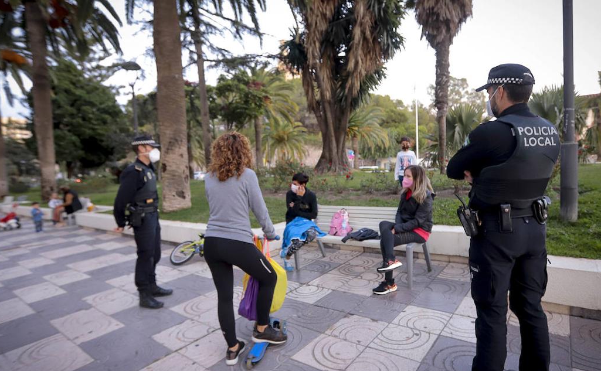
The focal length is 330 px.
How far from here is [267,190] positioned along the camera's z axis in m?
12.4

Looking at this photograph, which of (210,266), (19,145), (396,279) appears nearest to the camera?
(210,266)

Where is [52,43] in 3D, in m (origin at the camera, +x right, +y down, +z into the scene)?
(-13.05, -7.53, 17.66)

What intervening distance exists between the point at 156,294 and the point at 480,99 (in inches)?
2678

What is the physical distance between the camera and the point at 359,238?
16.2 feet

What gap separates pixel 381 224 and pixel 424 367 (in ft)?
6.42

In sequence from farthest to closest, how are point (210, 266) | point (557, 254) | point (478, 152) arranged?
point (557, 254) → point (210, 266) → point (478, 152)

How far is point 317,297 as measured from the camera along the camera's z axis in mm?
4091

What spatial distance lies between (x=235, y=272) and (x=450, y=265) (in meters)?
3.28

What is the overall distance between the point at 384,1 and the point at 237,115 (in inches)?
416

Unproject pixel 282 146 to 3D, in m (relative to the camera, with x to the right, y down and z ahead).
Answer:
(-1.77, -3.91, 32.51)

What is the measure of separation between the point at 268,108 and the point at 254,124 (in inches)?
109

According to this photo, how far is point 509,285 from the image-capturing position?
2067mm

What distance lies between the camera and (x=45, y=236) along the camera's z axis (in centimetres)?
992

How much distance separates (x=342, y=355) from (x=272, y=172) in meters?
9.56

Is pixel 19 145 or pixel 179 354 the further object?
pixel 19 145

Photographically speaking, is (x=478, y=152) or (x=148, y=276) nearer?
(x=478, y=152)

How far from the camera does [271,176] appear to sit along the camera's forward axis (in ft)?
44.4

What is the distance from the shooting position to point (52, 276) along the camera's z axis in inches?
226

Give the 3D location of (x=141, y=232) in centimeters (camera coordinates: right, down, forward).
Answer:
(-193, 57, 408)

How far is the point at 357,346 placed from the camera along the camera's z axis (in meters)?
2.94

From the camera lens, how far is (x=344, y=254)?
5877 millimetres
